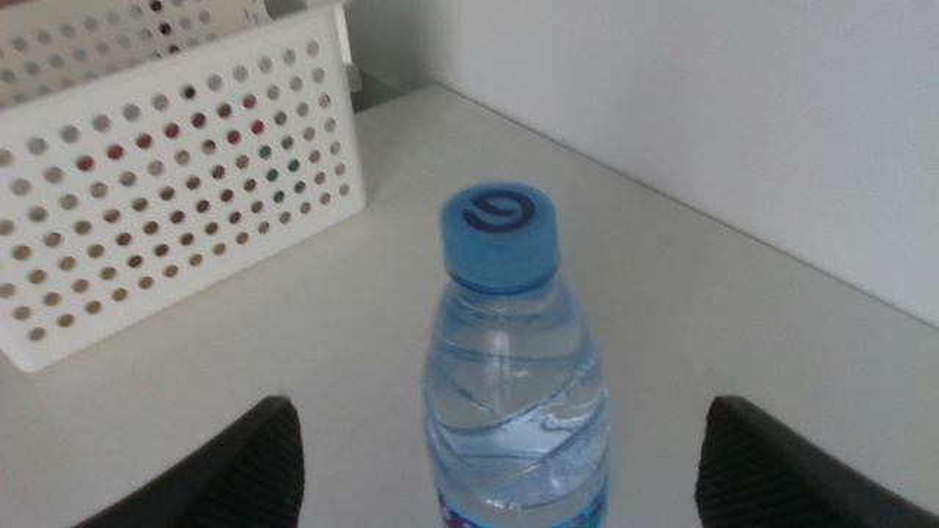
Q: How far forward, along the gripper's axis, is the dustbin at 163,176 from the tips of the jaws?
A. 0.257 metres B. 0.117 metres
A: A.
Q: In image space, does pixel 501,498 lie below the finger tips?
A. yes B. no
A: A.
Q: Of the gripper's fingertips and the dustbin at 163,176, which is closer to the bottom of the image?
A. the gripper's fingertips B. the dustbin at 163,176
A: A.
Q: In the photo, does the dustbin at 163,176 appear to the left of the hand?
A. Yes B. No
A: A.
